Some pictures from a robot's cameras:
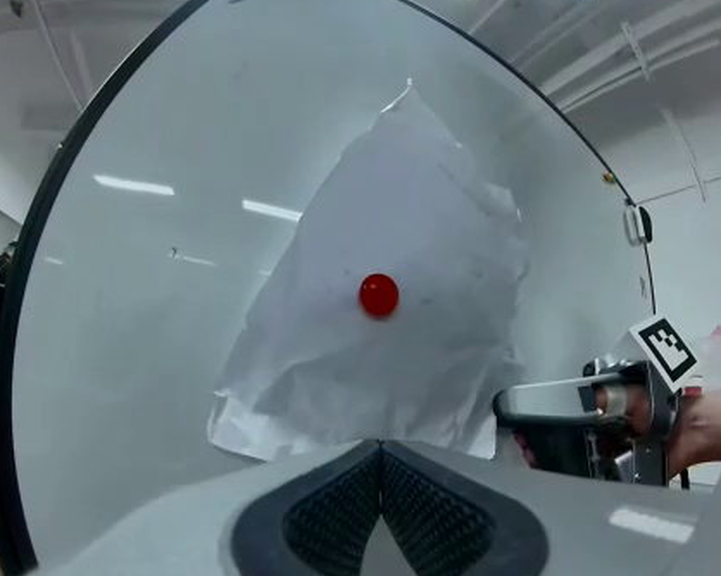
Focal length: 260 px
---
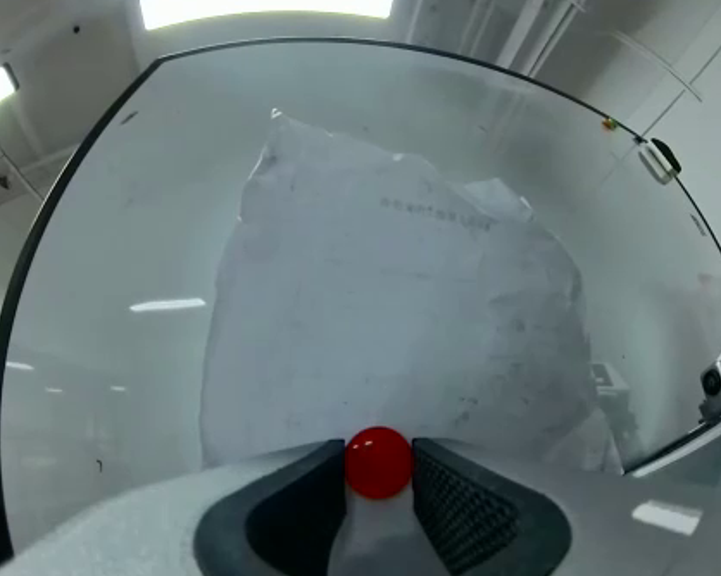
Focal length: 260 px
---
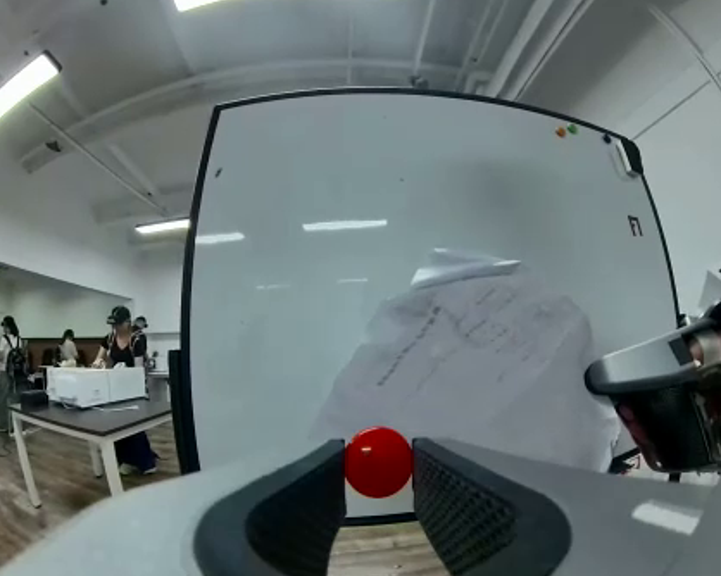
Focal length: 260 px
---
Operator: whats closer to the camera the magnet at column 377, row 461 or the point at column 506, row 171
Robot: the magnet at column 377, row 461
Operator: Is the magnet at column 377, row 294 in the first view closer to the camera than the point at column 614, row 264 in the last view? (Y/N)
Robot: Y
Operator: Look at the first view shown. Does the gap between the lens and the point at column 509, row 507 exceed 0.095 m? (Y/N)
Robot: N
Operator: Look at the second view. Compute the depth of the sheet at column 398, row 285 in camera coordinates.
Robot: 0.141 m
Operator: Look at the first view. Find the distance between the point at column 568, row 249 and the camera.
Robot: 0.313 m
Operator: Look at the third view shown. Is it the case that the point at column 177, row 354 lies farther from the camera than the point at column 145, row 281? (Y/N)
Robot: N
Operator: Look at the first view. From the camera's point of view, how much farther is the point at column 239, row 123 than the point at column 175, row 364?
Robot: 0.045 m
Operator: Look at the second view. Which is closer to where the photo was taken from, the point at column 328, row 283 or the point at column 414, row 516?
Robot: the point at column 414, row 516
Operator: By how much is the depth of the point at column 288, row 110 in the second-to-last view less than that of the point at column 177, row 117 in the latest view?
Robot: 2.171 m
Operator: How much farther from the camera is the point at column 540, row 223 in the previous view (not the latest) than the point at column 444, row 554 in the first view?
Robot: 0.134 m
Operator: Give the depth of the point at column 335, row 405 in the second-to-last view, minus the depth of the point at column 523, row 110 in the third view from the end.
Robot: -0.249 m
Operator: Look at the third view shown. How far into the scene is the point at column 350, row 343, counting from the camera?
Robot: 0.423 m
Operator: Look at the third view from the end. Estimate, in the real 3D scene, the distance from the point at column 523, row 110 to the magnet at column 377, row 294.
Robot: 0.445 m
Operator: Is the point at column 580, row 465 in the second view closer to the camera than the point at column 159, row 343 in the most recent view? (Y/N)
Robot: Y
